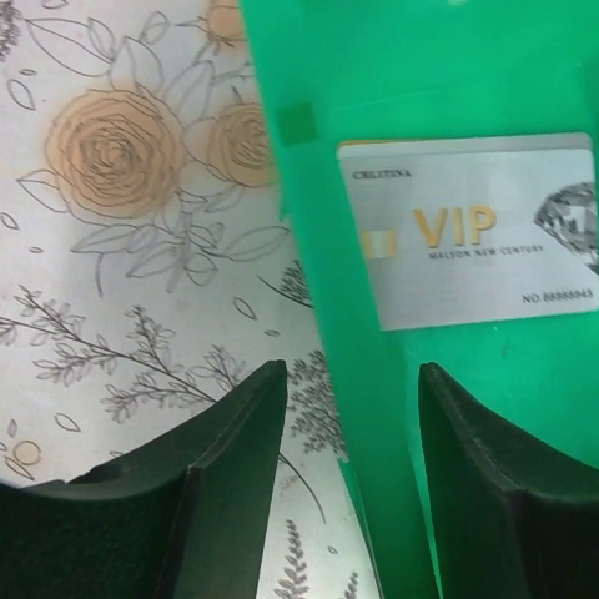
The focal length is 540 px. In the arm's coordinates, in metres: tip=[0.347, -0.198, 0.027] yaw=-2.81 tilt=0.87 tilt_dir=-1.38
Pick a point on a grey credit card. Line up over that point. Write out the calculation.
Grey credit card: at (473, 209)
Spot straight below the gripper: (353, 372)
Gap right in the image: about 0.040 m
Gap up in the image: about 0.049 m
Image right, in the arm's axes = (cos(yaw), sin(yaw)) = (cos(-2.81), sin(-2.81)) = (-0.946, -0.326)
Image up, in the arm's axes = (-sin(yaw), cos(yaw)) = (0.326, -0.946)
Move = gap right * image right + gap up * image up = 0.040 * (-0.946, -0.326) + 0.049 * (0.326, -0.946) = (-0.022, -0.059) m
Target = tip + move = (0.347, -0.198) + (-0.022, -0.059) = (0.325, -0.257) m
Distance to move = sqrt((-0.022)^2 + (-0.059)^2) = 0.063 m
Lined up before moving (within 0.02 m)? 0.063 >= 0.02, so no
